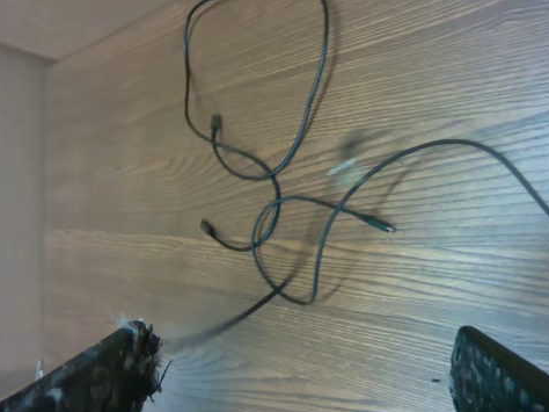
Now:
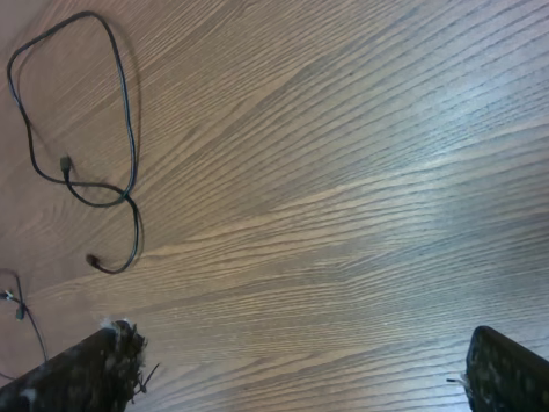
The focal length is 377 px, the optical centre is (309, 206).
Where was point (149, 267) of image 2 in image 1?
[271, 256]
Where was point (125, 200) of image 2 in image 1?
[270, 179]
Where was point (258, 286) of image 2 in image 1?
[400, 322]
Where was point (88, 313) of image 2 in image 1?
[181, 276]
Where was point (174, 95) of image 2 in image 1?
[372, 90]
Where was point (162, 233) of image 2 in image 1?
[300, 227]
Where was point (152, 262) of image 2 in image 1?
[276, 252]
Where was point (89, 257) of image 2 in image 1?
[205, 222]
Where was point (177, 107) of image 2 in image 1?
[371, 103]
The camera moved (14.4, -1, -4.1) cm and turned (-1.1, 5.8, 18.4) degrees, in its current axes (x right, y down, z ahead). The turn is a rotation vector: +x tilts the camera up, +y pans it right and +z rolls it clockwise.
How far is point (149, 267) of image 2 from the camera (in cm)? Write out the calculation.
Match in image 1: (271, 256)
Lens distortion: small
Without the rotation = (271, 256) rotated by (1.1, -5.8, -18.4) degrees = (250, 265)
Disparity in x = 250 - 149 = 101 px
Pixels from centre = 250 - 309 = -59 px
Depth = (focal length * move right - pixels from centre * move ahead) / disparity = (377 * 14.4 - (-59) * (-4.1)) / 101 = (5428.8 - 241.9) / 101 = 5186.9 / 101 = 51.4 cm
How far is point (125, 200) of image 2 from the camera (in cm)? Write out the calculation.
Match in image 1: (270, 179)
Lens distortion: small
Without the rotation = (270, 179) rotated by (1.1, -5.8, -18.4) degrees = (224, 191)
Disparity in x = 224 - 125 = 99 px
Pixels from centre = 224 - 309 = -85 px
Depth = (focal length * move right - pixels from centre * move ahead) / disparity = (377 * 14.4 - (-85) * (-4.1)) / 99 = (5428.8 - 348.5) / 99 = 5080.3 / 99 = 51.3 cm
